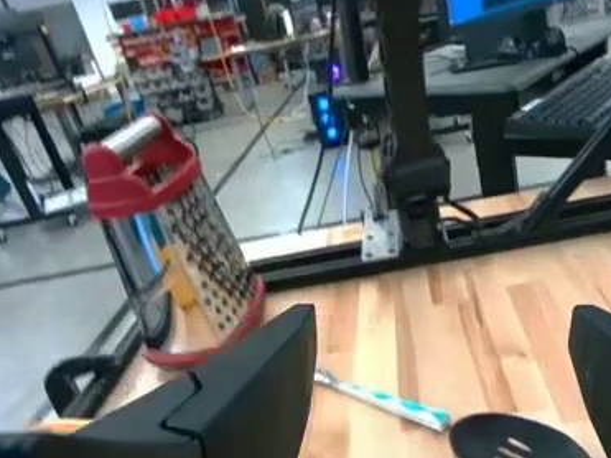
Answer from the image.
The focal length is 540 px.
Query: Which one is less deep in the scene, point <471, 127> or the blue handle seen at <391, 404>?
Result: The blue handle seen at <391, 404>
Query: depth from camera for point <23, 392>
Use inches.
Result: About 90.3 inches
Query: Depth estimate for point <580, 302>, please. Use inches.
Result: About 20.6 inches
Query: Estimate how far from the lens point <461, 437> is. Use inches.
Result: About 14.7 inches
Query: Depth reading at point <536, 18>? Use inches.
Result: About 41.6 inches
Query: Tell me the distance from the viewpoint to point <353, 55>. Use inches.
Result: About 46.9 inches
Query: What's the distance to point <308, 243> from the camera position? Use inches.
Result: About 32.5 inches
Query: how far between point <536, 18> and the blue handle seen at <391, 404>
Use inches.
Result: About 36.7 inches
